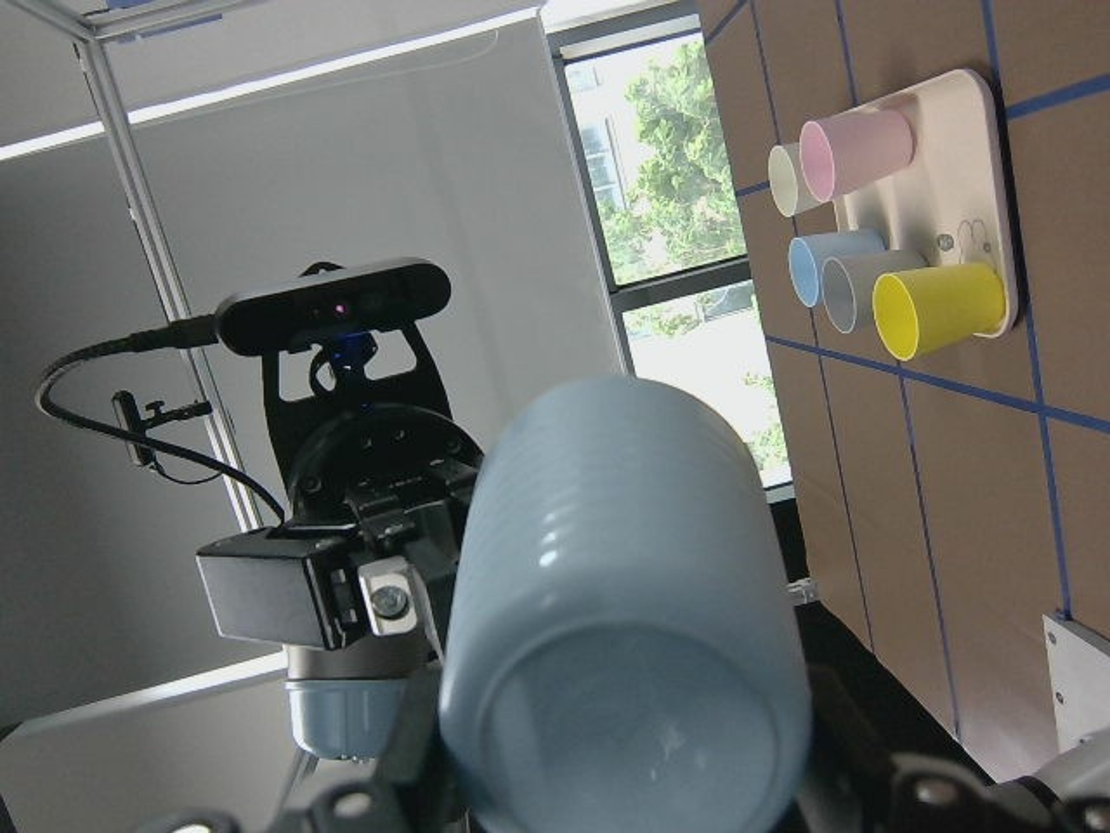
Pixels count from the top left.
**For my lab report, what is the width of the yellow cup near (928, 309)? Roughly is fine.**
3 inches

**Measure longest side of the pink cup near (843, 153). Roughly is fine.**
4 inches

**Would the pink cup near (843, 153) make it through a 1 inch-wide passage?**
Nope

